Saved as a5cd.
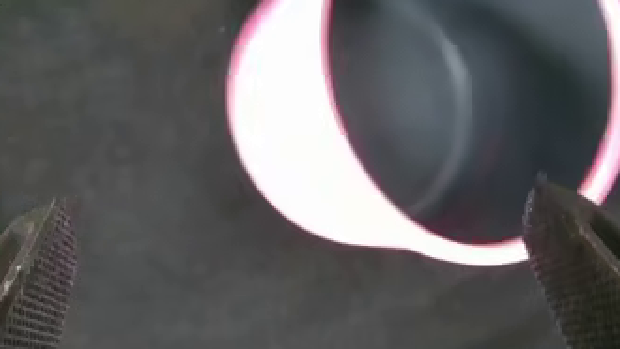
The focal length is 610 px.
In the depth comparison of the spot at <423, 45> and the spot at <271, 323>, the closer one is the spot at <423, 45>.
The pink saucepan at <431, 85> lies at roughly 0.20 metres from the camera.
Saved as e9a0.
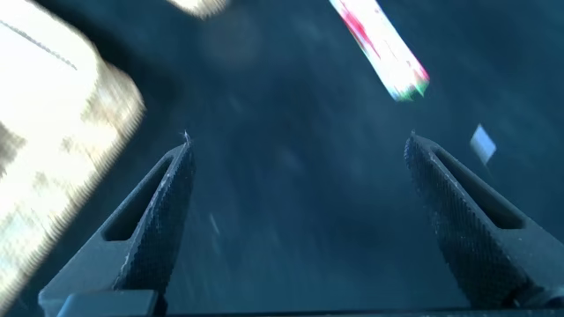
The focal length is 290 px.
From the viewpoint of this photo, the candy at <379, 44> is 0.23 metres away.
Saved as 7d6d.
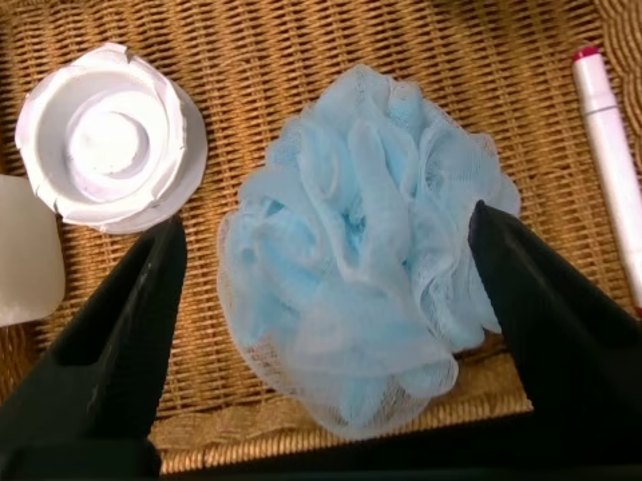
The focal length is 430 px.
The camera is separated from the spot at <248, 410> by 0.24 metres.
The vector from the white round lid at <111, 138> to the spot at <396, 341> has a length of 0.19 metres.
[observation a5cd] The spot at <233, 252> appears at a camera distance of 0.21 metres.
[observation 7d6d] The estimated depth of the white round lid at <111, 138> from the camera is 0.24 metres.
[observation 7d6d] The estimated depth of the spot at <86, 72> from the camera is 0.24 metres.
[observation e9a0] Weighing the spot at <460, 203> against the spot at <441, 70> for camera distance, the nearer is the spot at <460, 203>.
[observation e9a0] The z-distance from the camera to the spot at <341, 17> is 0.26 metres.
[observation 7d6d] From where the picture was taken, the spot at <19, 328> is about 0.25 metres away.
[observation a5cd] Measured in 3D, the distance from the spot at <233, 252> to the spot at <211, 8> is 0.08 metres.
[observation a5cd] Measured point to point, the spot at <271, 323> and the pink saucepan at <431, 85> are 0.10 metres apart.
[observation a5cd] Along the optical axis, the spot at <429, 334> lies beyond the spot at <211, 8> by 0.08 metres.
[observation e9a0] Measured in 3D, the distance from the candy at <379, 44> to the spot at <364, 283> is 0.19 metres.
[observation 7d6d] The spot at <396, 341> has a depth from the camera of 0.20 metres.
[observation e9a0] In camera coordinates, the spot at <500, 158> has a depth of 0.24 metres.
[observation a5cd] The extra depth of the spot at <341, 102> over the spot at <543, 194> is 0.08 metres.
